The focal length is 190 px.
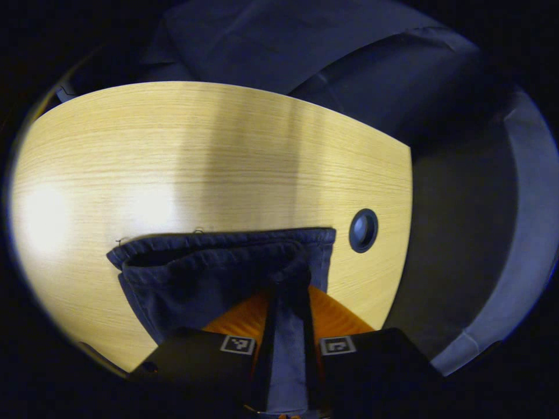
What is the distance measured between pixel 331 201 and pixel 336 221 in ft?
0.08

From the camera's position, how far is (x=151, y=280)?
0.309 feet

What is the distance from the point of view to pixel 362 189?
0.660ft

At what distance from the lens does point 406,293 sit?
0.25 metres

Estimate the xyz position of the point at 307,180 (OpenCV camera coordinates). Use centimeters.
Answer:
(2.5, -3.0, 16.4)

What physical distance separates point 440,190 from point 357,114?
0.26 metres

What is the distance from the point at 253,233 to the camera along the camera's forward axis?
0.458 feet

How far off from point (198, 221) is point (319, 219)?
0.355ft

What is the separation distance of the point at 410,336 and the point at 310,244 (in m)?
0.33

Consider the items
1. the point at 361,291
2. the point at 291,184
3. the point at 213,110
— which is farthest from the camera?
the point at 361,291

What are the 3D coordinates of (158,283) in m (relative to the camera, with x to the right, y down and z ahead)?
(-0.083, 0.055, 0.097)

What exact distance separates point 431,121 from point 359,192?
0.21 meters

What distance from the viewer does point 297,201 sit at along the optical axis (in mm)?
161

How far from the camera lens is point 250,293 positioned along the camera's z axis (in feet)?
0.42

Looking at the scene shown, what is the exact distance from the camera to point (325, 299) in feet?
0.36

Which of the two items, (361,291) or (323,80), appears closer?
(361,291)

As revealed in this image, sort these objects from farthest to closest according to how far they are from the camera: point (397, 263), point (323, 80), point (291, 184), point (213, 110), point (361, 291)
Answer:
point (323, 80) → point (397, 263) → point (361, 291) → point (291, 184) → point (213, 110)

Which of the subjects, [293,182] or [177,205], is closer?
[177,205]

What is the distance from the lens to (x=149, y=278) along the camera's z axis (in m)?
0.09

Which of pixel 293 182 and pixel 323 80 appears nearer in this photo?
pixel 293 182

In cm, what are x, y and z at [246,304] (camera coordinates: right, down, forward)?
(-2.3, 7.0, 10.6)

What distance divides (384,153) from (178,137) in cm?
24.6

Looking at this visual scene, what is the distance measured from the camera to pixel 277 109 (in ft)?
0.47
